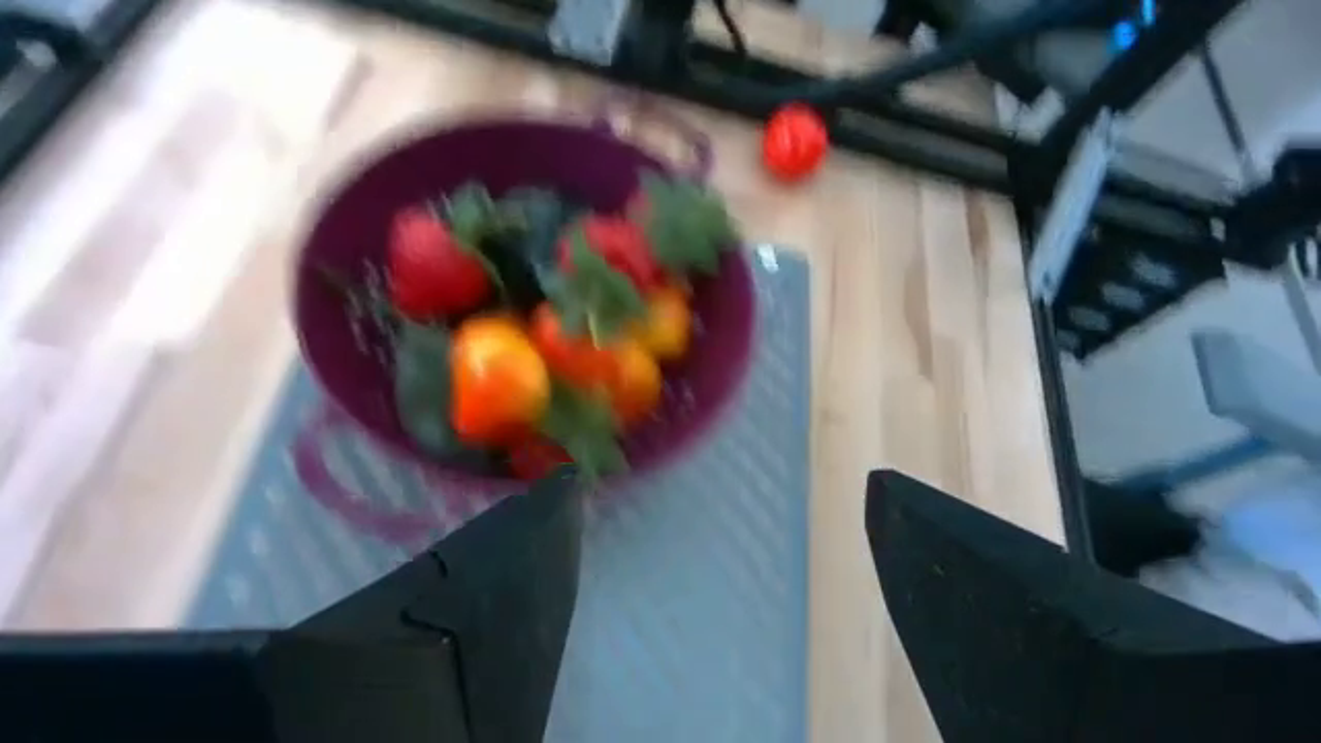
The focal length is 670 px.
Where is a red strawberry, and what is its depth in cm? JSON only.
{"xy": [438, 269], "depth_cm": 22.5}
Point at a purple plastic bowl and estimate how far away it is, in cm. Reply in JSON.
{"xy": [506, 153], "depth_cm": 26.7}
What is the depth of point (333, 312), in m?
0.222
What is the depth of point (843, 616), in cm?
41.0
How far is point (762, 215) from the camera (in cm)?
55.4
